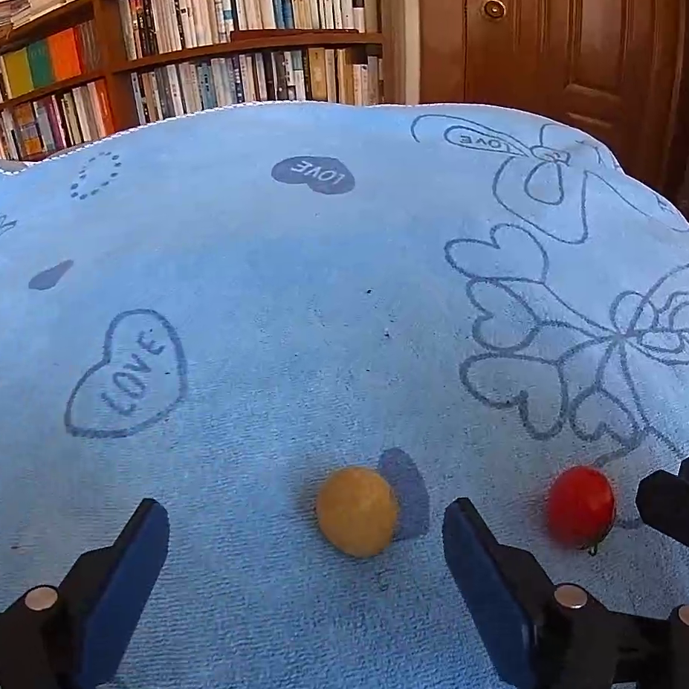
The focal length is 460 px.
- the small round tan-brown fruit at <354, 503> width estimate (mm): 25
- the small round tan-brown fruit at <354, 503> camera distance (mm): 134
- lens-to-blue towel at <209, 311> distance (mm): 227
